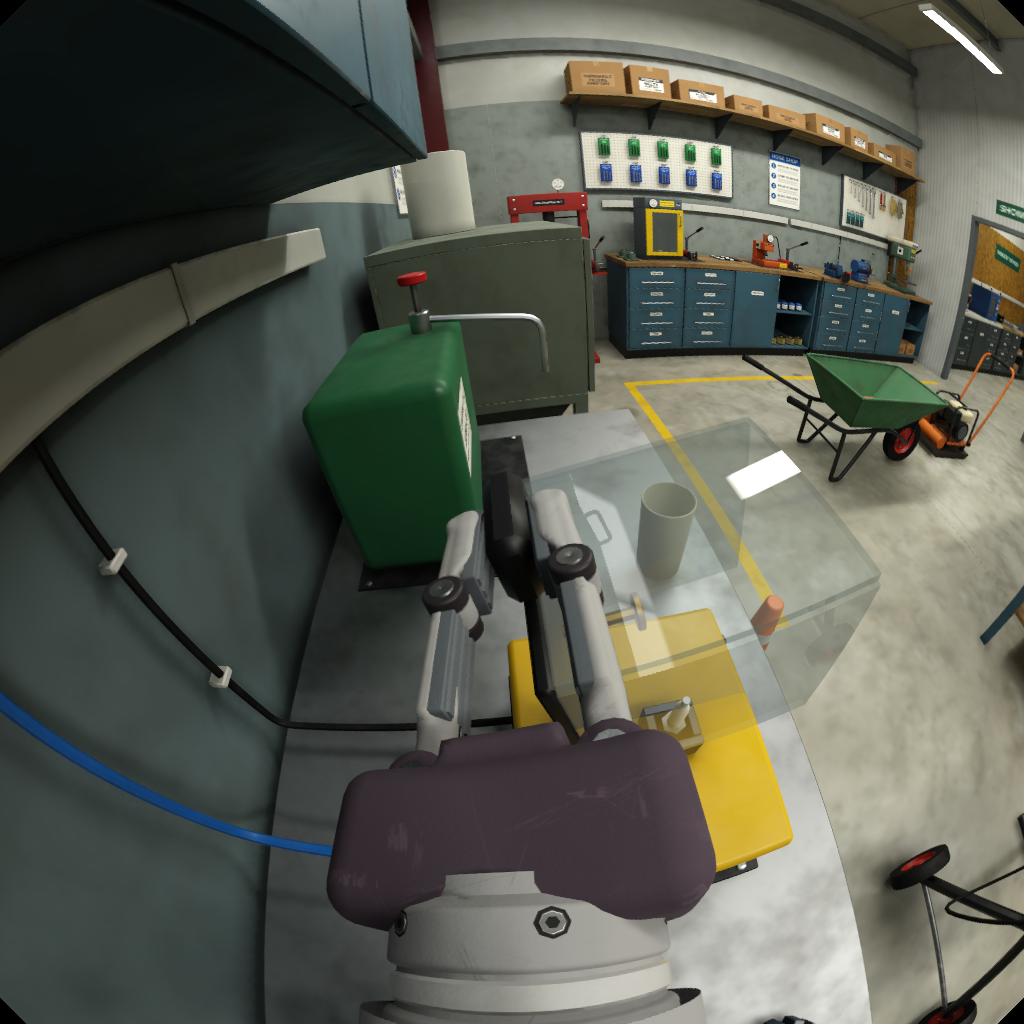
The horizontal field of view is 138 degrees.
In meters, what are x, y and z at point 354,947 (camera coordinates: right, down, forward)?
(-0.164, 0.453, 0.252)

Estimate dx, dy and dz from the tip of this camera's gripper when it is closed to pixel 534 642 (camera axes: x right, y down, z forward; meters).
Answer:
(0.007, 0.029, -0.002)

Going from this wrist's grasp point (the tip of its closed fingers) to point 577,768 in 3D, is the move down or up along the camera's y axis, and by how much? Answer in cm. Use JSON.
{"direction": "down", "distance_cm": 2.3}

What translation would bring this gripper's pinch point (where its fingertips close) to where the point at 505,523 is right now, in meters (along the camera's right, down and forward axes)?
(-0.002, -0.008, -0.003)

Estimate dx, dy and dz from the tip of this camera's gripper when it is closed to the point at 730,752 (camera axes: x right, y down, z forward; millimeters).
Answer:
(187, 194, 161)

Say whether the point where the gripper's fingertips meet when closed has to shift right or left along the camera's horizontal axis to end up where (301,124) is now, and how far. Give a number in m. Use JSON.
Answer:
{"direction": "left", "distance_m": 0.163}

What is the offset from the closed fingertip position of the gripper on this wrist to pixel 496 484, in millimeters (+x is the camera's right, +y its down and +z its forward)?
(-5, -20, 12)

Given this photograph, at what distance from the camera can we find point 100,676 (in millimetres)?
215

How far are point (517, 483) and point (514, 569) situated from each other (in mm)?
32

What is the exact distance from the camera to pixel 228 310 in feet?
1.481

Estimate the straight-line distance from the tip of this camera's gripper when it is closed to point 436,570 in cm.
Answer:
54.6

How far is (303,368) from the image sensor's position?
2.285 ft

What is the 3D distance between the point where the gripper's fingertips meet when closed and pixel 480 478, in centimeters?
64.2

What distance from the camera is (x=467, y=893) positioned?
0.036 m

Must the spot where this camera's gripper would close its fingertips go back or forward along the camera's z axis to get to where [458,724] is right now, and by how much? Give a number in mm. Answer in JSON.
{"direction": "back", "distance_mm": 50}

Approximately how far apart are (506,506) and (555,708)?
0.212 ft

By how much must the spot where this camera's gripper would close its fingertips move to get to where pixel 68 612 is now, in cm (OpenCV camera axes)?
(-34.8, 6.8, 6.7)

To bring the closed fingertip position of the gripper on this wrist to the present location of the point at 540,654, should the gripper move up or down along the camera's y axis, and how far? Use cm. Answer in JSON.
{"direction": "down", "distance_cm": 3.2}

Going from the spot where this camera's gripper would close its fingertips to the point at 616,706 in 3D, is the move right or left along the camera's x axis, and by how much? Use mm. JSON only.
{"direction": "right", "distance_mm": 19}
